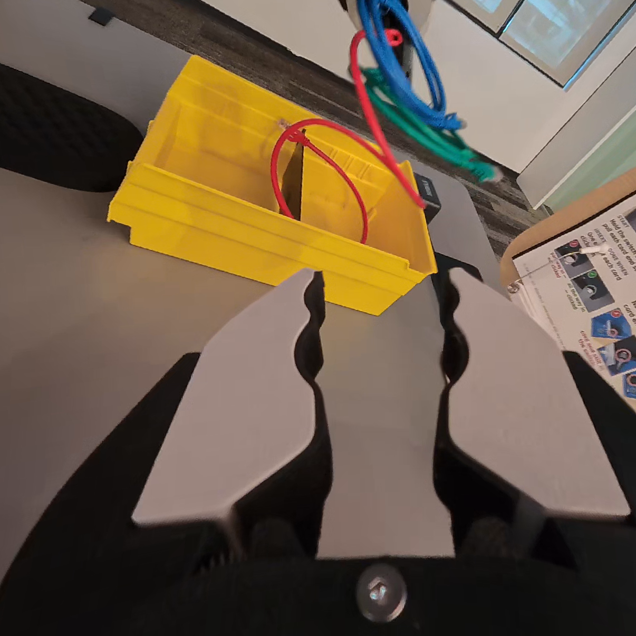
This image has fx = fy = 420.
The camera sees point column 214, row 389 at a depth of 9 cm.
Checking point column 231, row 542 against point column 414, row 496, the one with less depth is point column 231, row 542.
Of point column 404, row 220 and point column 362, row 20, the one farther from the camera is point column 404, row 220.
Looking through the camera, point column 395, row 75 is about 29 cm away.
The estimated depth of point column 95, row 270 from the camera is 39 cm.
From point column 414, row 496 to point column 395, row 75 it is 35 cm.
